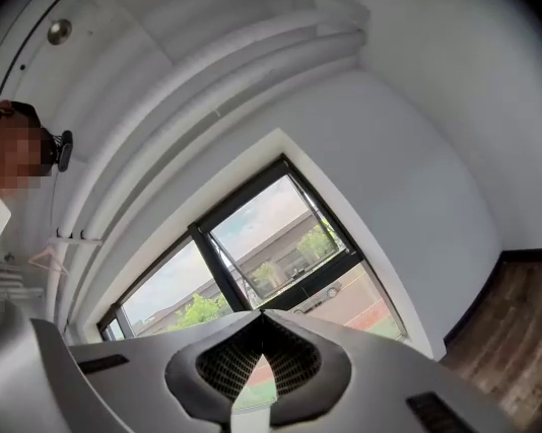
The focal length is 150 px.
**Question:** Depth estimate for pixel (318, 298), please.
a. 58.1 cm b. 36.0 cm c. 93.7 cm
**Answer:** c.

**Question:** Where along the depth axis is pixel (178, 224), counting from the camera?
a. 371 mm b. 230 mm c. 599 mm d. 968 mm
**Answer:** d.

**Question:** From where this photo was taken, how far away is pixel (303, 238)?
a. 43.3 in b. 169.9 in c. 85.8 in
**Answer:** a.

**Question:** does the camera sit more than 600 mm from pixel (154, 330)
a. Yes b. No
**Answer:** a.

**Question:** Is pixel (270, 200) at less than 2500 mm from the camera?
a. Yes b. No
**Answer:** a.

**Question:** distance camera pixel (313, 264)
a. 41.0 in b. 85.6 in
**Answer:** a.

